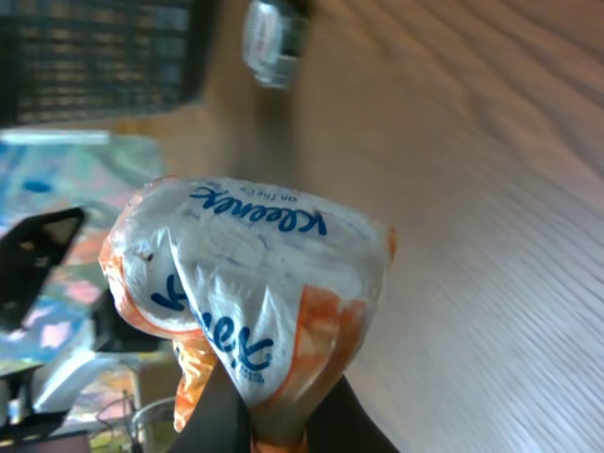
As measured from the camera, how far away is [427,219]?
0.24 m

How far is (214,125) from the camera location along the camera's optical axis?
55.0 cm

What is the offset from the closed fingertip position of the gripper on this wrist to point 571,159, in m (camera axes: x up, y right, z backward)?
(0.061, 0.117, -0.078)

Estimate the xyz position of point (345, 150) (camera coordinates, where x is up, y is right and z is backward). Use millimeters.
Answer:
(55, 31, -301)

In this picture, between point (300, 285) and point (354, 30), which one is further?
point (354, 30)

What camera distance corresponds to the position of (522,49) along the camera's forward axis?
0.605 feet

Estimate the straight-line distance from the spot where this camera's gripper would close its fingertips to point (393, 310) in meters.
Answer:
0.19

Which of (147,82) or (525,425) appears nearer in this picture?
(525,425)

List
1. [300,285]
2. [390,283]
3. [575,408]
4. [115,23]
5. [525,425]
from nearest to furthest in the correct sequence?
[300,285] → [575,408] → [525,425] → [390,283] → [115,23]

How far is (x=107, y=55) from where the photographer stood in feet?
1.54

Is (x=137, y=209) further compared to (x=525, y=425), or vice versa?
(x=525, y=425)

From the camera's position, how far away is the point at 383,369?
0.29 metres

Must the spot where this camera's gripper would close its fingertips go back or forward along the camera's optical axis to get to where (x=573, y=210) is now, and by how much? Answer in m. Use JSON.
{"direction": "forward", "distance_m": 0.080}

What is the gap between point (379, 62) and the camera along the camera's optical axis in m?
0.26

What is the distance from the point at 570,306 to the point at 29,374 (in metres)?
0.72

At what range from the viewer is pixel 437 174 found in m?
0.23

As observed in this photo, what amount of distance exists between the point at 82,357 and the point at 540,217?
566 millimetres

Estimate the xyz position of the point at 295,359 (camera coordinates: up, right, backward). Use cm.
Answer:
(-2.1, -0.1, -6.5)

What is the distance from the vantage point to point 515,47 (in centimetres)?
18.7

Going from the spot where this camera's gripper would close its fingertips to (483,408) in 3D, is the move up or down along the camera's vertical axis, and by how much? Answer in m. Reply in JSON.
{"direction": "down", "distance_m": 0.060}

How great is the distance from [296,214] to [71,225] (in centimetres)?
43.3

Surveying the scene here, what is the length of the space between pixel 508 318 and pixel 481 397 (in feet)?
0.16

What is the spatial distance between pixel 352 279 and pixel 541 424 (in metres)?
0.18

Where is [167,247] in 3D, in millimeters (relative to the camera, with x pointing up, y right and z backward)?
(-4, -26, -76)

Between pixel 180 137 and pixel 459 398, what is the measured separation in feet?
2.06

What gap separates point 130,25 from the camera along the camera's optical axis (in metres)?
0.46

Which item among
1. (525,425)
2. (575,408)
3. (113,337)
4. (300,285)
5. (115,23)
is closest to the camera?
(300,285)
